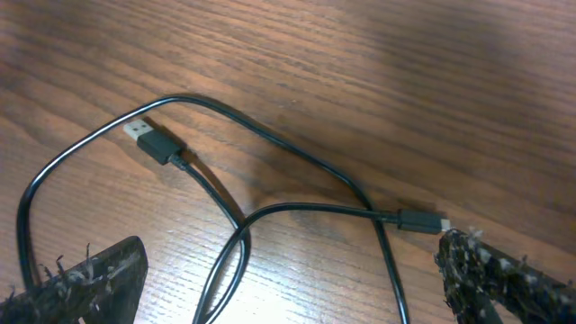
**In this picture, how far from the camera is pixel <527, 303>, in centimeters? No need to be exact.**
About 6 cm.

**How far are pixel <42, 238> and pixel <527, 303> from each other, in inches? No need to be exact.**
About 9 in.

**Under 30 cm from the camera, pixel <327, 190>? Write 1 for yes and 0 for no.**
1

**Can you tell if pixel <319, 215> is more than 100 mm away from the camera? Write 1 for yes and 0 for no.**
1

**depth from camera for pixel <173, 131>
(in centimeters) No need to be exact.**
About 18 cm.

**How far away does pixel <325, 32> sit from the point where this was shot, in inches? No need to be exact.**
About 7 in.

